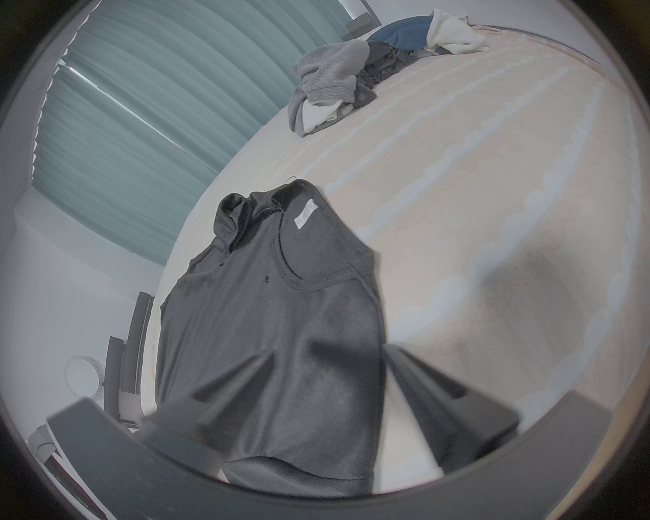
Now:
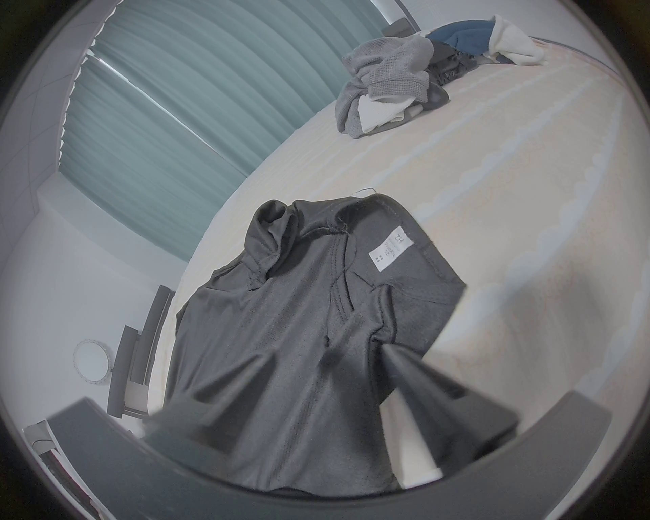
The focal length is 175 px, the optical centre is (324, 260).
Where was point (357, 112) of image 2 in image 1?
[301, 115]
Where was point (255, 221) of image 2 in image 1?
[220, 210]
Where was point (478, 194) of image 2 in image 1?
[365, 170]
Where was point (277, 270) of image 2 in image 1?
[238, 244]
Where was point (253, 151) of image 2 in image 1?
[222, 149]
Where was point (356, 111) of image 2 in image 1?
[301, 114]
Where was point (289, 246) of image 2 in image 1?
[245, 225]
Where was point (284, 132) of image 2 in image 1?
[252, 129]
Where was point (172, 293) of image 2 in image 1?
[152, 298]
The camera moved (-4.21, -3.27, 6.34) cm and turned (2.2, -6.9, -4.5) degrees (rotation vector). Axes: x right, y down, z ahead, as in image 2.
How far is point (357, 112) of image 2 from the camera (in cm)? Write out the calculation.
In image 1: (301, 115)
Lens distortion: too large to triangulate
Depth ~ 24.3 cm
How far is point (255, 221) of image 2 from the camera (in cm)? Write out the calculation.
In image 1: (220, 210)
Lens distortion: too large to triangulate
Depth ~ 18.7 cm
